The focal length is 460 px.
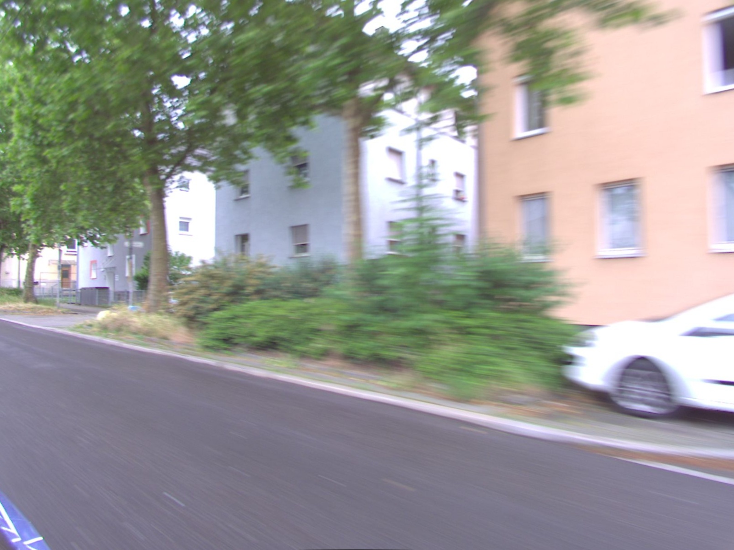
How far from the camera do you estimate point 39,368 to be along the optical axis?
8.05 m

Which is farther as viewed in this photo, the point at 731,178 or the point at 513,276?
the point at 731,178

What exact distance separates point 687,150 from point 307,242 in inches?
449

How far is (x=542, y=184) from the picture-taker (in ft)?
36.1

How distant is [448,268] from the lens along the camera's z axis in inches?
245

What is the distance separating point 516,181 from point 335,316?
6.56 meters

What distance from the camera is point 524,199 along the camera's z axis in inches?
453

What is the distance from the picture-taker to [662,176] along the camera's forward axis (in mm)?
9434

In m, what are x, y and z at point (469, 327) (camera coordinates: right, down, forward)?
(1.31, 0.66, 5.90)

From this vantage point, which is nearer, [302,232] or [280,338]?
[280,338]

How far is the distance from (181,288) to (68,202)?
31.1ft

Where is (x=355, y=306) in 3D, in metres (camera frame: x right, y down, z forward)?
(-0.17, 0.45, 6.75)

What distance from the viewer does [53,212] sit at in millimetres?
16367

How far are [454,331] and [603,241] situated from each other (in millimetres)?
6216

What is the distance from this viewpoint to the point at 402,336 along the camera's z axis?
6.04 meters

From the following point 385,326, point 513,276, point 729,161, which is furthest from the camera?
point 729,161

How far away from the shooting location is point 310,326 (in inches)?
290

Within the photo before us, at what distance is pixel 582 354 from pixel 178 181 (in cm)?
1258

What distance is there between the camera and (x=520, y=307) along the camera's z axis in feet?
22.0

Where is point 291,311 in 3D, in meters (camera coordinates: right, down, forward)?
(-1.31, 0.62, 7.92)

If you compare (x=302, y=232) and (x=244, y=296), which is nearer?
(x=244, y=296)

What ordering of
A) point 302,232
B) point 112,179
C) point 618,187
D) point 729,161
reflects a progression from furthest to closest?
1. point 302,232
2. point 112,179
3. point 618,187
4. point 729,161

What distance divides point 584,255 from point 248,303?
743 centimetres
